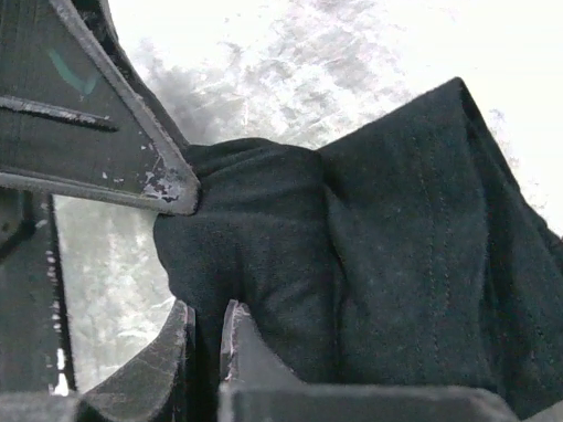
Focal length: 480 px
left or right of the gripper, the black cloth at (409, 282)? Right.
